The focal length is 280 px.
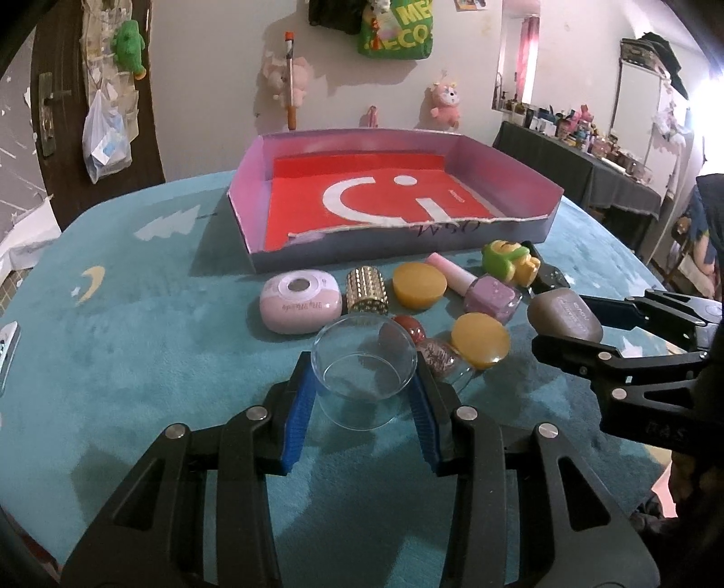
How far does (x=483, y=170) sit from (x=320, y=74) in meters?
1.054

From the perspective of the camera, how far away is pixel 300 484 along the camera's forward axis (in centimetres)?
10.2

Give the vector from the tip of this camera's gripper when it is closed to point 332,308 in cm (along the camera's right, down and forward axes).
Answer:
(-1.6, -2.3, 3.1)

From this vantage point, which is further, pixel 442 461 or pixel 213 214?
pixel 213 214

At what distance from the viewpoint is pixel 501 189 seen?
328mm

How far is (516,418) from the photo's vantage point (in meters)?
0.127

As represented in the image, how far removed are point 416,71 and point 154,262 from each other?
1.379 m

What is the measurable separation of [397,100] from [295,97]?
1.622 ft

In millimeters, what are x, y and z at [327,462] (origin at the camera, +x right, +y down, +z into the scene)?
(-15, 81, 112)

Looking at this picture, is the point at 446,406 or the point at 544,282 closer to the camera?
the point at 446,406

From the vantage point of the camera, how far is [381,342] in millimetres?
107

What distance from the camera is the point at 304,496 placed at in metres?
0.098

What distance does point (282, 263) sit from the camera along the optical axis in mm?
200

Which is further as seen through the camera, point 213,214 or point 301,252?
point 213,214

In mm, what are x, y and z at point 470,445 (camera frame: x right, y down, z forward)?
(29, 41, 61)

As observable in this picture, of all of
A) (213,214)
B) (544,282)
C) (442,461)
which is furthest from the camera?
(213,214)

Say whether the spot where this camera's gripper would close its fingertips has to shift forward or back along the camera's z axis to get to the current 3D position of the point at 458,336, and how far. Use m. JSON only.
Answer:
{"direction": "forward", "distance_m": 0.020}

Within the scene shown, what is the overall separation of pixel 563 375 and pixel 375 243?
6.59 inches

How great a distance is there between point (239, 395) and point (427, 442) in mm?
105

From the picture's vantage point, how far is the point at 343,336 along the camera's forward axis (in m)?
0.109

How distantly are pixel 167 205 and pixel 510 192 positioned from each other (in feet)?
1.528

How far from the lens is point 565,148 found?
873 mm

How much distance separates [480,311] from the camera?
0.174 m

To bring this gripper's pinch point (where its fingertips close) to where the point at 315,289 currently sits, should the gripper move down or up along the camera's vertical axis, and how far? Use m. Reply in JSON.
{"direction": "up", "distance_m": 0.034}

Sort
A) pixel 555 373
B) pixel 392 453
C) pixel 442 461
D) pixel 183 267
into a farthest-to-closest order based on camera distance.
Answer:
pixel 183 267 → pixel 555 373 → pixel 392 453 → pixel 442 461

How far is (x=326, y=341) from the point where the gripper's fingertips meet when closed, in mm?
30

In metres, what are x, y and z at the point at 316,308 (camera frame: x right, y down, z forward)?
(-0.024, 0.011, 0.157)
